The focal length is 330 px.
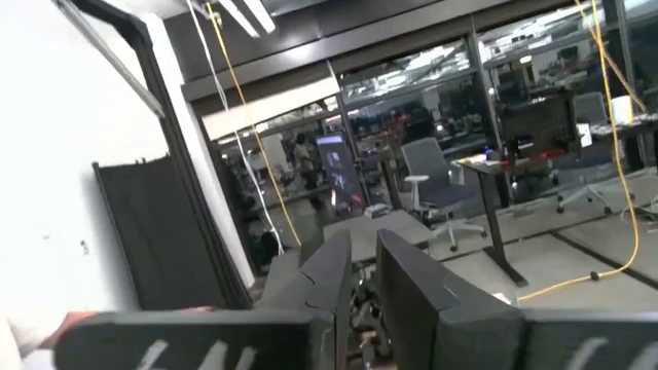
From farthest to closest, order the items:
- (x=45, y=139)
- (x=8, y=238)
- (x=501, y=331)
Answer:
(x=45, y=139) → (x=8, y=238) → (x=501, y=331)

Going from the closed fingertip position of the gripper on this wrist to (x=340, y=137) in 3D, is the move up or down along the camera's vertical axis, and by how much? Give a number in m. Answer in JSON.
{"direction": "up", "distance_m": 0.232}

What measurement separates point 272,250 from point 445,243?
2125 mm

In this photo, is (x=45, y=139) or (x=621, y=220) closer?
(x=45, y=139)

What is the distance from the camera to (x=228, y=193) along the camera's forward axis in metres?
4.188

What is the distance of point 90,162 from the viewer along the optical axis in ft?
9.982

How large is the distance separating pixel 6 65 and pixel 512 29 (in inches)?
191.31

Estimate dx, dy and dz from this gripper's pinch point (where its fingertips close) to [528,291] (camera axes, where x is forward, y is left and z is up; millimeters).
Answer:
(2460, -1490, -798)

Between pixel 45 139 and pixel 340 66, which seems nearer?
pixel 45 139

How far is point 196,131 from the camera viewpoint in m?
4.033

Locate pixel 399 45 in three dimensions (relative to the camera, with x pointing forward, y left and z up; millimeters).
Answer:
(3777, -724, 1596)

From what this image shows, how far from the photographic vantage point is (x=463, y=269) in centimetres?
316.2

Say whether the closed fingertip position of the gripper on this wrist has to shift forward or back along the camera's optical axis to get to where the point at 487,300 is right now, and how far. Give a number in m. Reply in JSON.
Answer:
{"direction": "back", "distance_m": 0.046}

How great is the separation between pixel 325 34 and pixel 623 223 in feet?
11.657

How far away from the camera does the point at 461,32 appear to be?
3.756 m

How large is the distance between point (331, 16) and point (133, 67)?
3.229 meters

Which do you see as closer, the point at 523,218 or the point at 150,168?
the point at 150,168

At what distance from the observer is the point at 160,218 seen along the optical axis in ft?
10.844

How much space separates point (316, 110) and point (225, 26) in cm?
134.9

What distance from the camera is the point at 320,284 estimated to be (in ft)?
0.222

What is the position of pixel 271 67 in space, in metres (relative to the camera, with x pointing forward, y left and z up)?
(3.721, 0.712, 1.330)

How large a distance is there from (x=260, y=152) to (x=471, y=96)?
8.778 ft

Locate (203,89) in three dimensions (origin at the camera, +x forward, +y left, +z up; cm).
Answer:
(386.8, 154.3, 112.2)

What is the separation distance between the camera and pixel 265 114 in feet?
13.063

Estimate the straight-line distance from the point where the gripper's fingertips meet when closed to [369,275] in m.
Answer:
0.948

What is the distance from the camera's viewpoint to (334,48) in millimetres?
3674

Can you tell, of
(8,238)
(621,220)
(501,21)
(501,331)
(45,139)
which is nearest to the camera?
(501,331)
